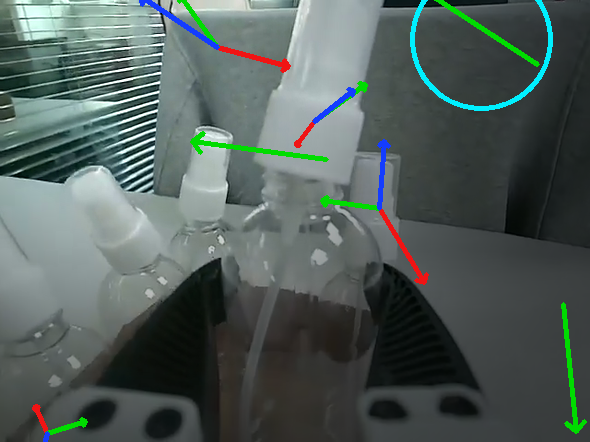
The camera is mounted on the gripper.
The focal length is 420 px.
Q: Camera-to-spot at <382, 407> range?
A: 0.075 meters.
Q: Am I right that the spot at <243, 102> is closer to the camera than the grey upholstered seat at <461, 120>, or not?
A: No.
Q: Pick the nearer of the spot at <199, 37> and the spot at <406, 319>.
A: The spot at <406, 319>.
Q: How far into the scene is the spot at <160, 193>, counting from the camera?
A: 0.535 meters.
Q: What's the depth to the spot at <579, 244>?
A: 0.378 meters.
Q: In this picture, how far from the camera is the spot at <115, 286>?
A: 0.174 meters.
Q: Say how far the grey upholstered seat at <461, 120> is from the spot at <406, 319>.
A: 0.296 meters.
